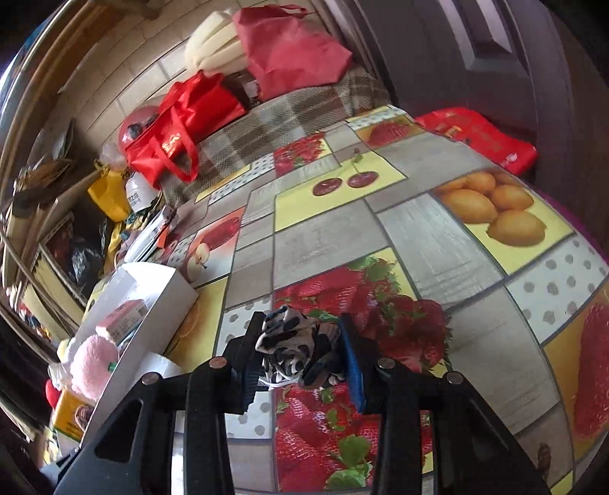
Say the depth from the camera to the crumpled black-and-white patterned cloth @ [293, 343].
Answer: 0.097 m
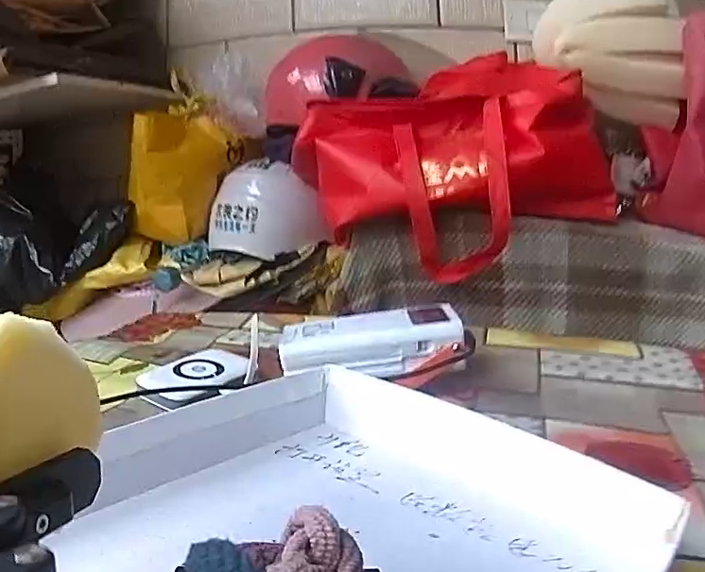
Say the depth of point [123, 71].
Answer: 0.917 m
